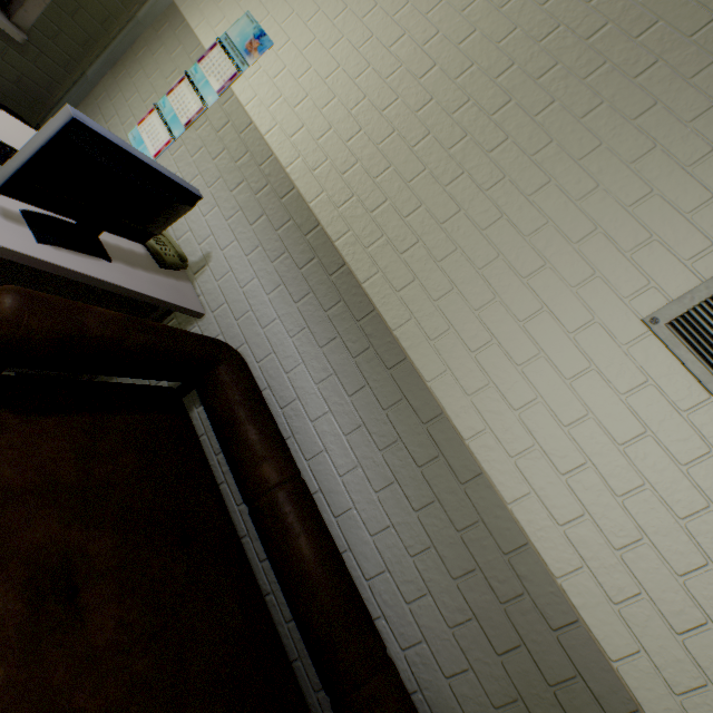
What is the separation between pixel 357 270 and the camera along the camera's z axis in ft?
5.05

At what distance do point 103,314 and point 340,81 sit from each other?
1509 millimetres

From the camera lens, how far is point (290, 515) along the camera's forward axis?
1.35 meters

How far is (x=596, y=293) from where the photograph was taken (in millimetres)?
1217

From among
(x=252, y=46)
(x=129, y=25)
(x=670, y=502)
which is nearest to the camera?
(x=670, y=502)

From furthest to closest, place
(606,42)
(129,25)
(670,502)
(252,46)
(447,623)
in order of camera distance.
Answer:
(129,25) → (252,46) → (606,42) → (447,623) → (670,502)

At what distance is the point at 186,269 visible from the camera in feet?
5.98

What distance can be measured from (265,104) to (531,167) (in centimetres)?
138

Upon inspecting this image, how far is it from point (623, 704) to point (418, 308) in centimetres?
138

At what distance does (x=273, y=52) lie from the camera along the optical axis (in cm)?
188

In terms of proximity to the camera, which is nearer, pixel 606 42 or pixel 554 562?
pixel 554 562

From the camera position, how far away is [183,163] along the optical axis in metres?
2.00

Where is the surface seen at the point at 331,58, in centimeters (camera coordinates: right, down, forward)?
(-12, -146, 174)

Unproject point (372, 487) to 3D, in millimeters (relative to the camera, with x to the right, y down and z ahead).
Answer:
(63, 510, 1389)

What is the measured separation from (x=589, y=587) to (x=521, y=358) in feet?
2.45

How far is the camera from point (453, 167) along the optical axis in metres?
1.45

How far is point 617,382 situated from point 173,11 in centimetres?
317

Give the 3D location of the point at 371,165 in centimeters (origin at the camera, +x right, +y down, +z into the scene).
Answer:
(7, -85, 159)

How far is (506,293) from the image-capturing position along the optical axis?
132 cm

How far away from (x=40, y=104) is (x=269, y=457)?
3.14 metres

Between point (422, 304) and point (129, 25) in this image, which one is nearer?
point (422, 304)

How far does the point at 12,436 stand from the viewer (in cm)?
107

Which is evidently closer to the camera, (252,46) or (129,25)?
(252,46)
